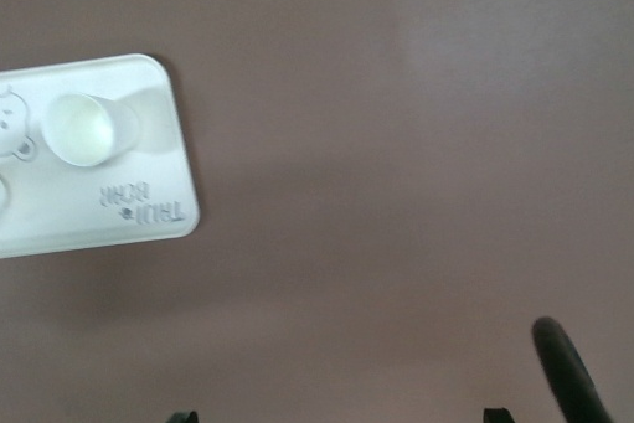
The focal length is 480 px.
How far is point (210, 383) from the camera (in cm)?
68.3
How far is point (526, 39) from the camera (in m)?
0.541
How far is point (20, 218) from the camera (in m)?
0.624
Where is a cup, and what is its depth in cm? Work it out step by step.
Position in the image: (87, 128)
Endpoints: (83, 165), (96, 97)
Size in pixels = √((96 − 83)² + (165 − 97)²) = 69 px
Physical size ≈ 8.0 cm
Depth = focal length × physical size / size in pixels = 480 × 8.0 / 69 = 55.7 cm
